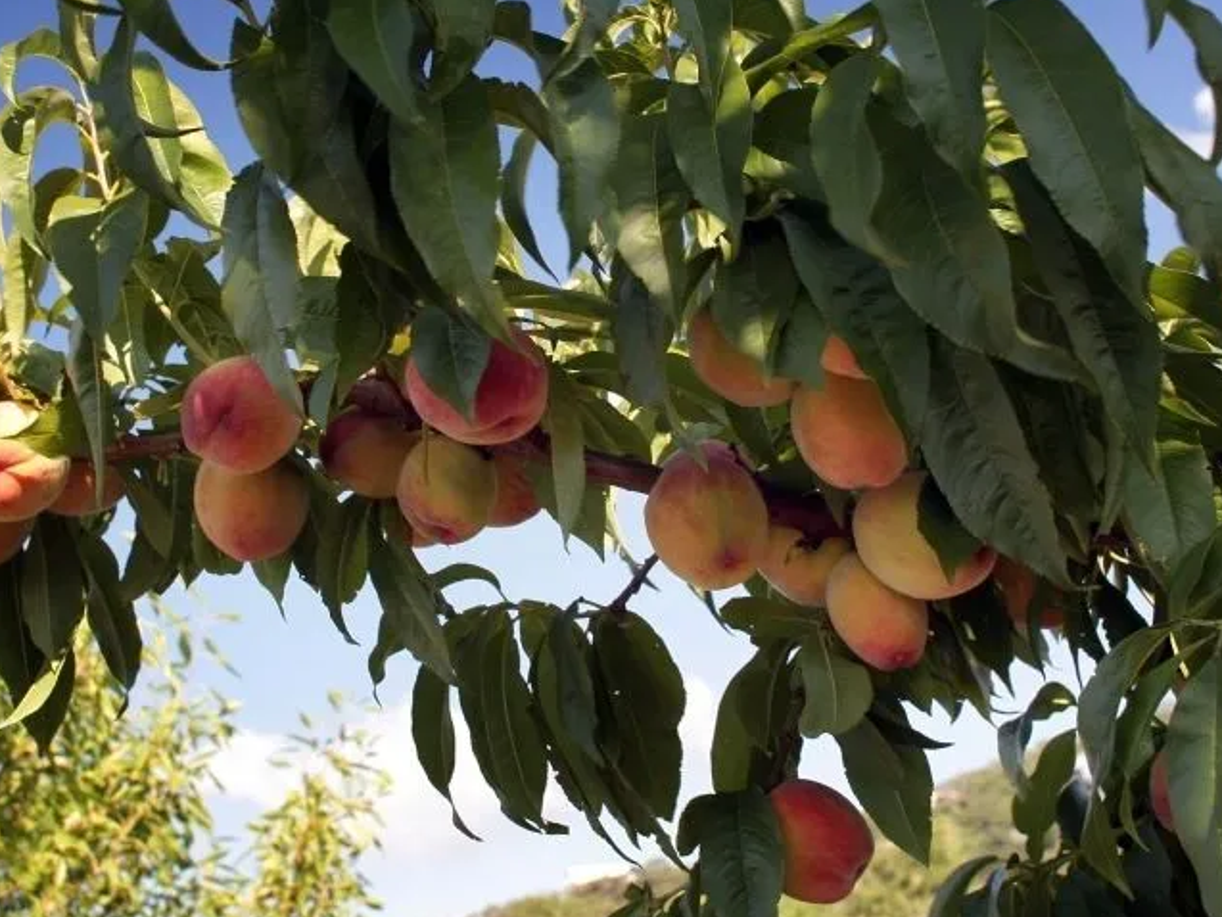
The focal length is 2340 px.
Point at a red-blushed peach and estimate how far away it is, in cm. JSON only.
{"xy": [492, 398], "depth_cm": 113.7}
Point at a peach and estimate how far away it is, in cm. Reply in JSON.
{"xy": [708, 518], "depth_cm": 123.8}
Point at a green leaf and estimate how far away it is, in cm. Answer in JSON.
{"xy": [1073, 127], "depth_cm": 94.9}
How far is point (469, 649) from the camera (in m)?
1.360
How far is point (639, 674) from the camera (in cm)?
135.9
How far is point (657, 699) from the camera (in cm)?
135.8
